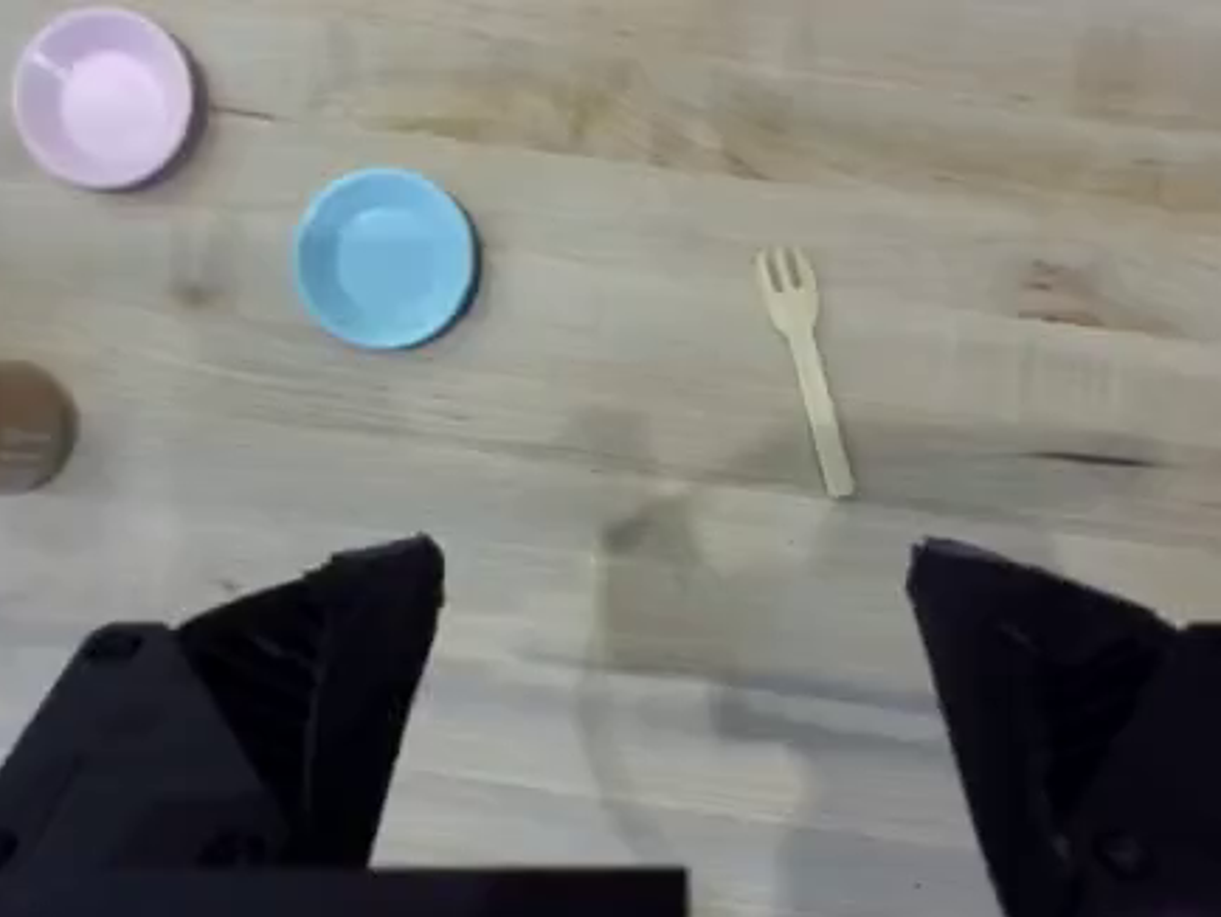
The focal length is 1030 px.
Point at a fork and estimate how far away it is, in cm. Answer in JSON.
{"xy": [806, 367], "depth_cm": 45.8}
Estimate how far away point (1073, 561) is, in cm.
46.3
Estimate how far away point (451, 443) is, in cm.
46.1
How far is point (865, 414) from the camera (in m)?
0.46
